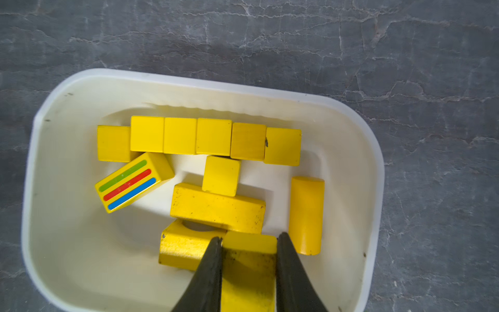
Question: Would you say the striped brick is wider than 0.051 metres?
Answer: No

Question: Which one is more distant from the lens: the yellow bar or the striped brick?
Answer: striped brick

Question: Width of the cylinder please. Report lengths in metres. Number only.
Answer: 0.029

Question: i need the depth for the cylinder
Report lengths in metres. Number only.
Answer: 0.156

